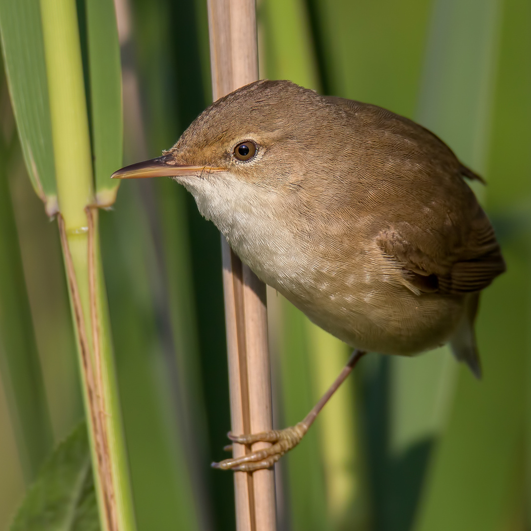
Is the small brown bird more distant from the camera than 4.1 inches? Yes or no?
yes
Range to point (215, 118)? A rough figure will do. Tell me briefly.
The camera sees point (215, 118) at a depth of 7 inches.
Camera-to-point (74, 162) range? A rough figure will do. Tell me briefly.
Point (74, 162) sits 6 inches from the camera.
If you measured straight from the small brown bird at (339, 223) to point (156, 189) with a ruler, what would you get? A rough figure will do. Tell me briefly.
The Euclidean distance from the small brown bird at (339, 223) to point (156, 189) measures 2 inches.
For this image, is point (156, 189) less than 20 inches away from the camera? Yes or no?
yes
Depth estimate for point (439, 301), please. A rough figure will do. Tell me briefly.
From the viewpoint of this photo, point (439, 301) is 9 inches away.
